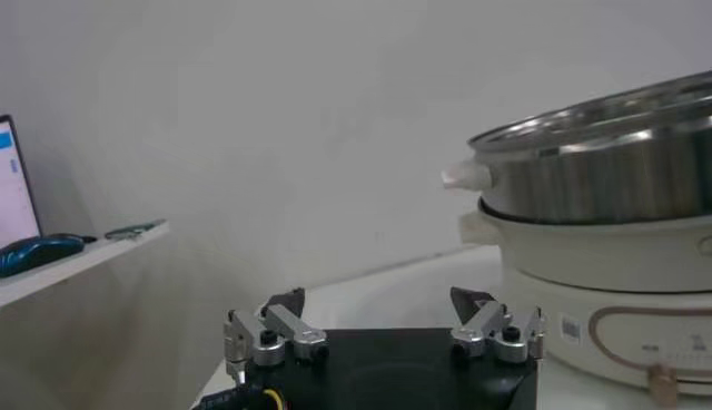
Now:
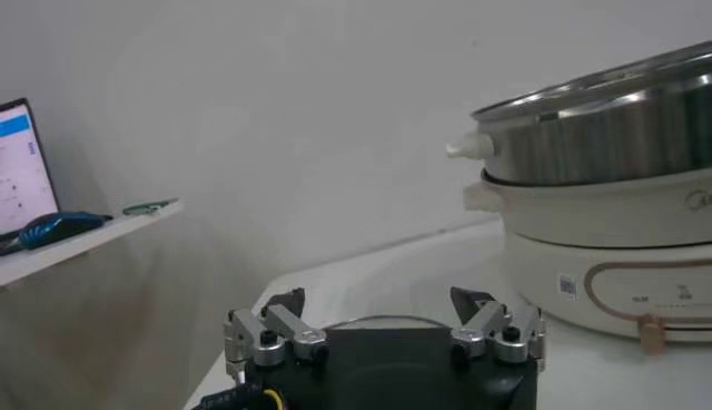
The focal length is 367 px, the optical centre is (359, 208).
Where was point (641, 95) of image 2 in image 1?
[647, 134]
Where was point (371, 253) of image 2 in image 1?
[364, 277]
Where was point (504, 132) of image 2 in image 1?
[502, 164]
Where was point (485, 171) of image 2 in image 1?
[482, 201]
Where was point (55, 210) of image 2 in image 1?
[35, 231]
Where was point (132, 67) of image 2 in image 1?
[122, 85]
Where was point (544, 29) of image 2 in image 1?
[540, 53]
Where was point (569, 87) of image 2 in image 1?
[568, 112]
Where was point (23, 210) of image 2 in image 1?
[2, 230]
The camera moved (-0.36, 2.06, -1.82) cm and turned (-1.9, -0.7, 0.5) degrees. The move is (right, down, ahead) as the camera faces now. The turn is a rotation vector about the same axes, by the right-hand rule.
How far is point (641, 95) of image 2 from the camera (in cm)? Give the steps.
Match in image 1: (647, 134)
Lens distortion: small
Without the rotation = (647, 134) rotated by (1.9, 0.7, -0.5) degrees = (656, 118)
Parallax in y = 118 - 95 = 23 px
Pixels from centre = 118 - 208 = -90 px
Depth = (focal length * move down - pixels from centre * move ahead) / parallax = (367 * 2.06 - (-90) * (-1.82)) / 23 = (756.02 - 163.8) / 23 = 592.22 / 23 = 25.7 cm
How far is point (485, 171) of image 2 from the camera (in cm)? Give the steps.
Match in image 1: (482, 201)
Lens distortion: small
Without the rotation = (482, 201) rotated by (1.9, 0.7, -0.5) degrees = (487, 188)
Parallax in y = 188 - 171 = 17 px
Pixels from centre = 188 - 208 = -20 px
Depth = (focal length * move down - pixels from centre * move ahead) / parallax = (367 * 2.06 - (-20) * (-1.82)) / 17 = (756.02 - 36.4) / 17 = 719.62 / 17 = 42.3 cm
